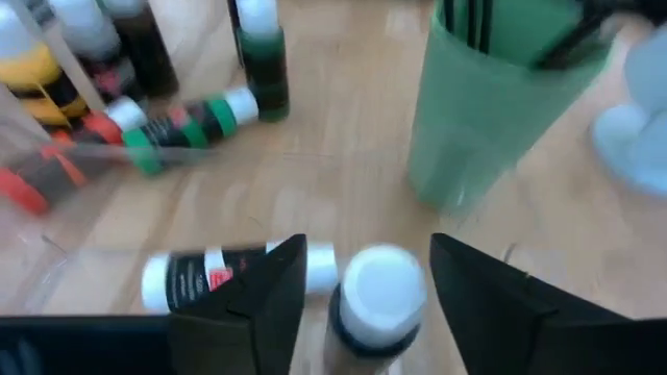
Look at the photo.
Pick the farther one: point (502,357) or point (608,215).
The farther one is point (608,215).
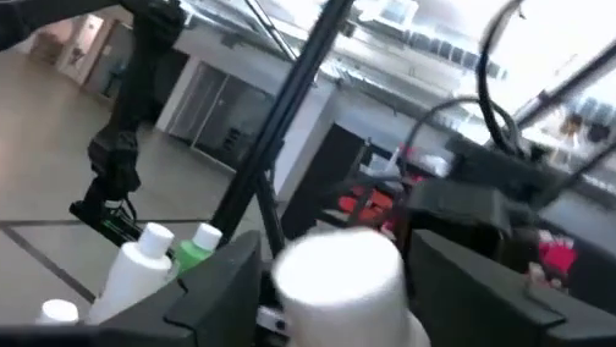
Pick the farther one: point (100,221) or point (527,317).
The farther one is point (100,221).
